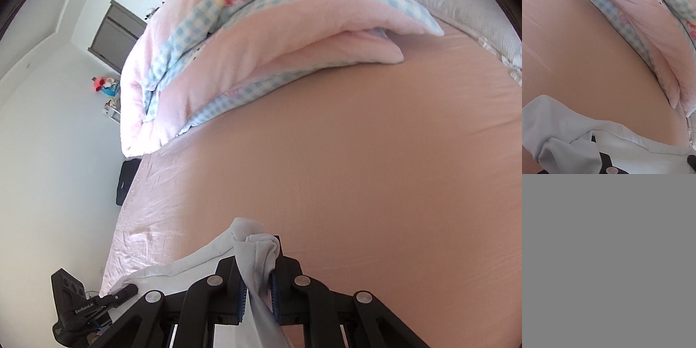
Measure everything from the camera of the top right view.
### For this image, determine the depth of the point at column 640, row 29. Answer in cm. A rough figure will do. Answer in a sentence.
Seen from the camera, the point at column 640, row 29 lies at a depth of 45 centimeters.

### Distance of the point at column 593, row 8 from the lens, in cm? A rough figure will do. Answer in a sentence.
Relative to the camera, the point at column 593, row 8 sits at a depth of 46 centimeters.

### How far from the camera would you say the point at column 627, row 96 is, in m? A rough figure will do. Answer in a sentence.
Seen from the camera, the point at column 627, row 96 lies at a depth of 0.36 meters.

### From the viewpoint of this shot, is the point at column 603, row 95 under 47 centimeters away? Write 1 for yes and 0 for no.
1

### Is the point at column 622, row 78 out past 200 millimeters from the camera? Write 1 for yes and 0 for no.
1

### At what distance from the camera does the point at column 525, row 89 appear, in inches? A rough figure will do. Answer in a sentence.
The range from the camera to the point at column 525, row 89 is 7 inches.

